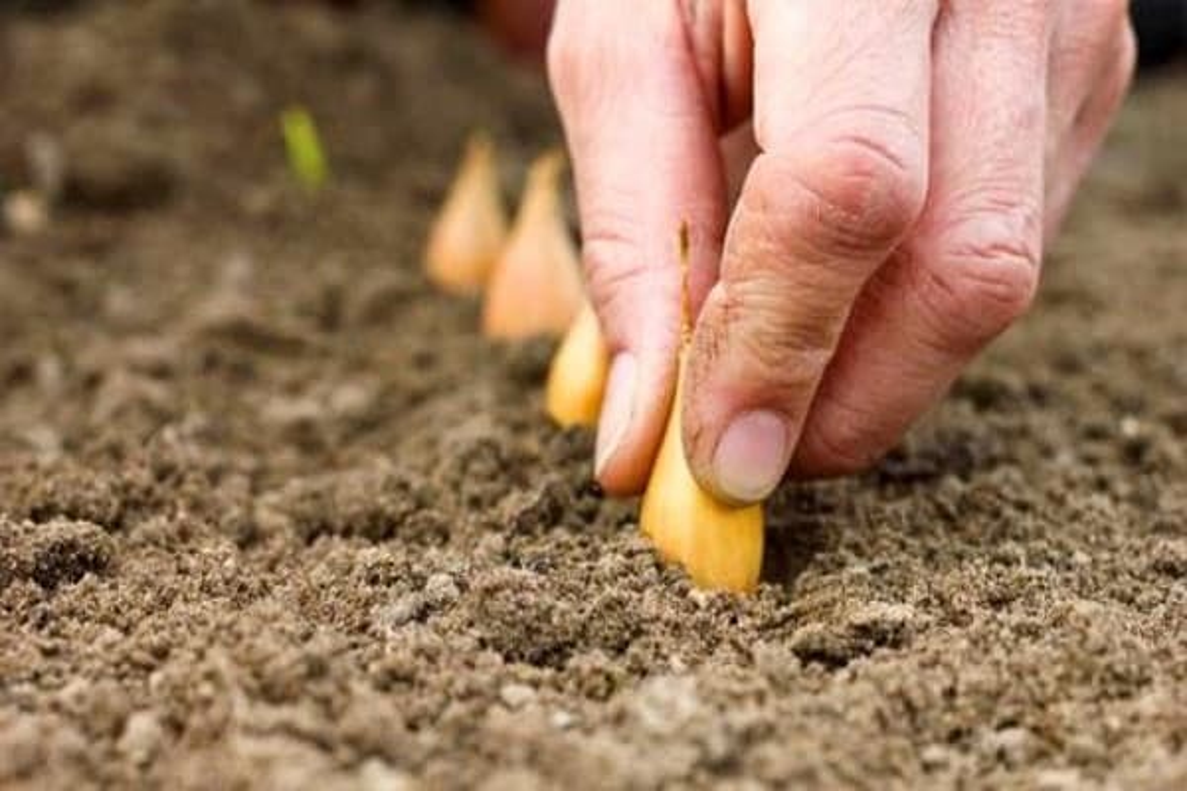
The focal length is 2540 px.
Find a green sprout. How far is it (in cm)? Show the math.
Pixel: (303, 149)
Edges: (291, 107), (317, 190)
Apparent span = √((317 - 291)² + (190 - 107)²) = 87 px
Physical span ≈ 1.8 cm
Distance from the camera = focal length × physical span / apparent span = 2540 × 1.8 / 87 = 52.6 cm
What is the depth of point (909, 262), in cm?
34.0
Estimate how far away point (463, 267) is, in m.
0.49
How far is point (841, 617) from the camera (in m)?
0.32
